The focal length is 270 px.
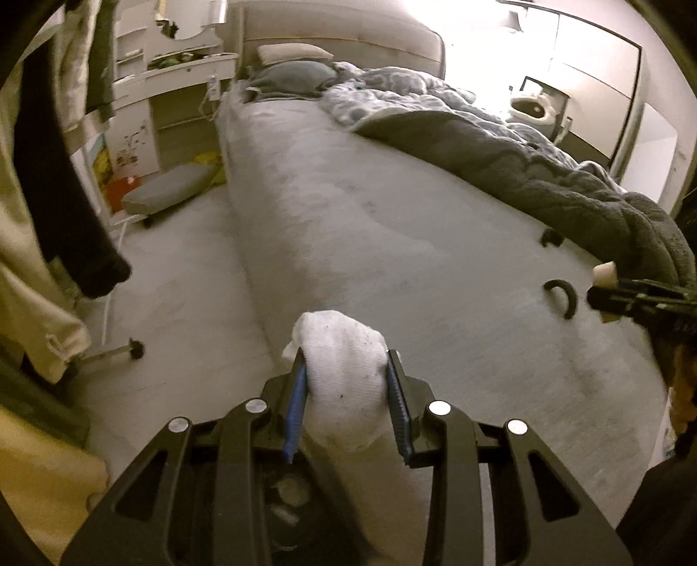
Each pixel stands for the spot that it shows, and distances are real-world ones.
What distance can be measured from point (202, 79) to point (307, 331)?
148.6cm

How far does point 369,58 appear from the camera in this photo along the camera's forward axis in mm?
1215

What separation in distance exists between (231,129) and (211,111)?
0.516m

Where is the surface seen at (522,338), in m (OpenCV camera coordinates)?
(0.150, 0.043, 0.189)

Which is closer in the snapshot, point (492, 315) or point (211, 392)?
point (492, 315)

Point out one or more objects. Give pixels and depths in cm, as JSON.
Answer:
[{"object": "crumpled white tissue wad", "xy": [344, 374], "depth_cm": 10.4}]

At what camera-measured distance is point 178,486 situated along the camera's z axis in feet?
0.130

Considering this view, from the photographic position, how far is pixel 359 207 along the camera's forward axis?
0.300m

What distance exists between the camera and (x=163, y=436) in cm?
5.3

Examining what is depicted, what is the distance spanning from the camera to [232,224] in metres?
0.944

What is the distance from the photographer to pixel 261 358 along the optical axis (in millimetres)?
611

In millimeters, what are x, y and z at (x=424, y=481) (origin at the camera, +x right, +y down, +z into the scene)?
(51, 126, 135)

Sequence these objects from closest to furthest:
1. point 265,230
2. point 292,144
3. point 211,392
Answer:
point 265,230, point 292,144, point 211,392

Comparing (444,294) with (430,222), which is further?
(430,222)

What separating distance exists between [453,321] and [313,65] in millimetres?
1226

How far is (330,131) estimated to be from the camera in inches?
19.75

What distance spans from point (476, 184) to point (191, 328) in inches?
29.24

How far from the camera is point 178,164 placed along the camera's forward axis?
1234 mm
